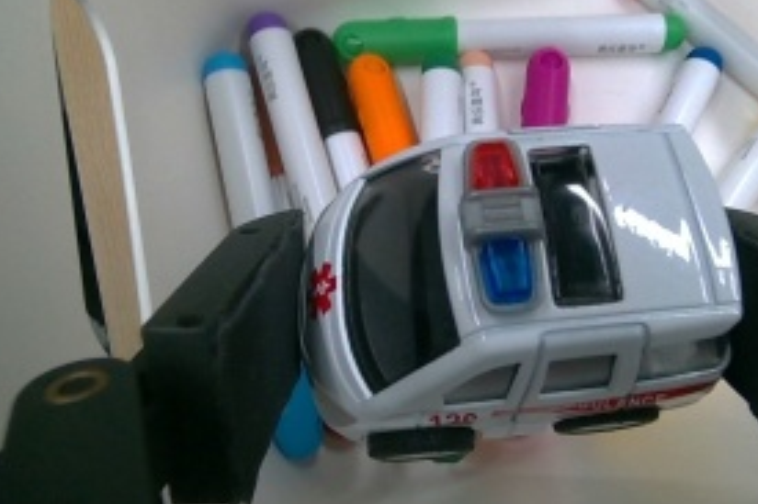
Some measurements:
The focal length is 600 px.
Input: From this photo, how wide is the small white toy police car, in millimeters?
Output: 43 millimeters.
Input: Check the length of the small white toy police car. Give it in millimeters.
Output: 62 millimeters.
Input: In this picture, how far from the camera is the small white toy police car, in millimeters?
Output: 75 millimeters.
